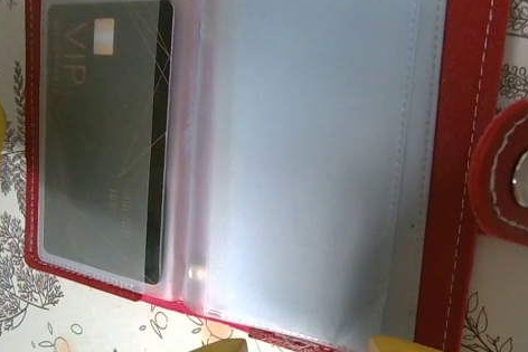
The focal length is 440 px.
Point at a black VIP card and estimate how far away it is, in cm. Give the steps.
Location: (106, 51)
Endpoints: (102, 270), (109, 2)
Size in the image = √((109 - 102)² + (270 - 2)²) = 268 px
True size ≈ 8.6 cm
Distance from the camera = focal length · true size / size in the image = 440 · 8.6 / 268 = 14.1 cm
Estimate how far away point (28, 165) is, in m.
0.159
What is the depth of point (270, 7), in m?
0.114
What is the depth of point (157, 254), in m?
0.136
